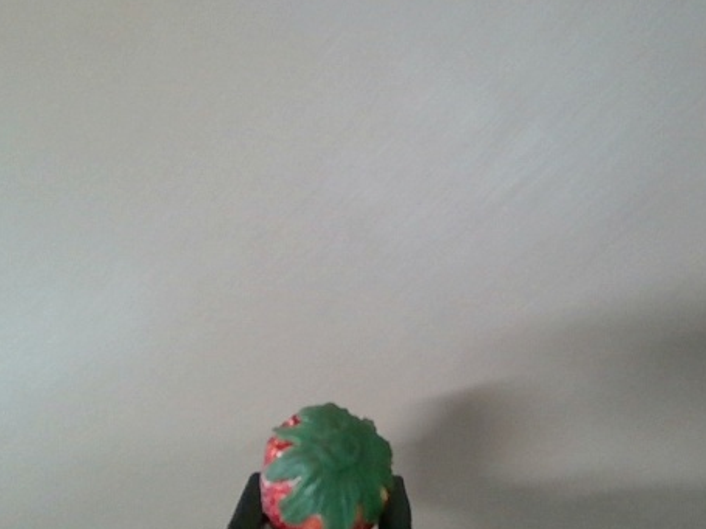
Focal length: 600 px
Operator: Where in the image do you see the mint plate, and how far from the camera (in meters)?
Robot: No mint plate visible
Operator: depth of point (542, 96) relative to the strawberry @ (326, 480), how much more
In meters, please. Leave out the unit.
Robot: 0.034
